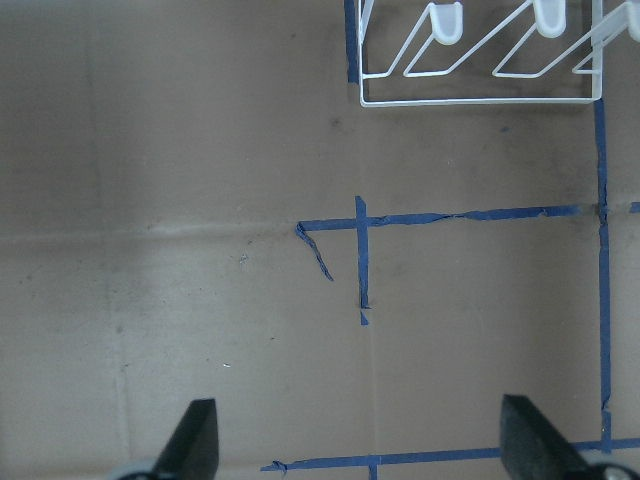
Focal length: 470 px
Check: the point at (x=205, y=129) nearer than 19 cm to camera? Return a boolean. false
Could you estimate how far the point at (x=291, y=22) is from the camera? Round it. Tell me briefly. Estimated at 45 cm.
Give the depth of the point at (x=558, y=439) relative to the camera. Round it. Answer in a sentence. The camera is 12 cm from the point at (x=558, y=439).
In this picture, how far from the camera is the point at (x=58, y=188)? Round it. Tell me briefly. 45 cm, roughly.
Depth of the point at (x=57, y=249) from the viewer? Round it. Answer in a sentence. It's roughly 46 cm from the lens.
Any idea how far the point at (x=58, y=188) is from the point at (x=57, y=249)? Round it. Tell me briefly. Roughly 6 cm.
Where along the depth axis is the point at (x=594, y=379), counting from the camera? Round it. Answer in a sentence. It's about 47 cm away.
Give the depth of the point at (x=60, y=385) relative to the camera. Round it. Tell me briefly. Around 46 cm.
